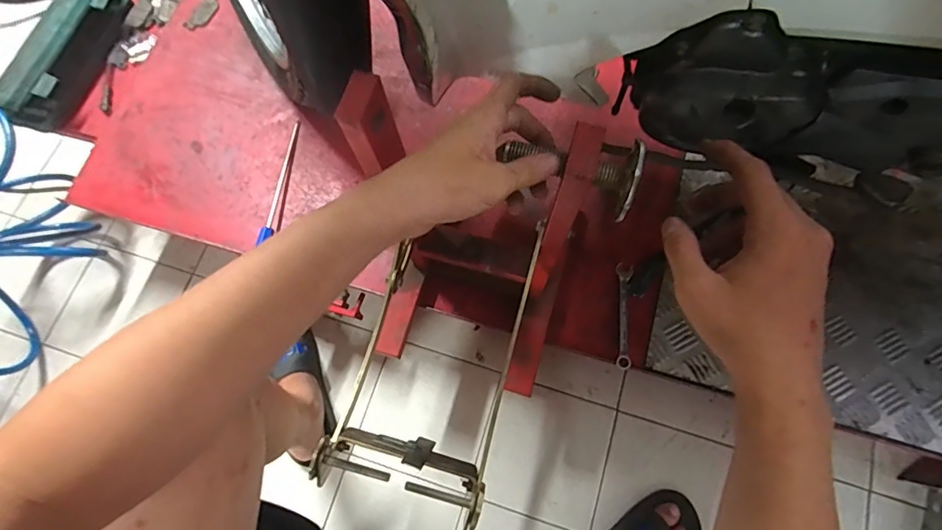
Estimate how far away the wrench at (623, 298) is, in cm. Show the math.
Edge pixels: (624, 263), (624, 370)
True size across the view ≈ 14.8 cm
Size in the image = 370 - 263 = 107 px
Focal length ≈ 480 px
Distance = focal length × true size / size in the image = 480 × 14.8 / 107 = 66.4 cm
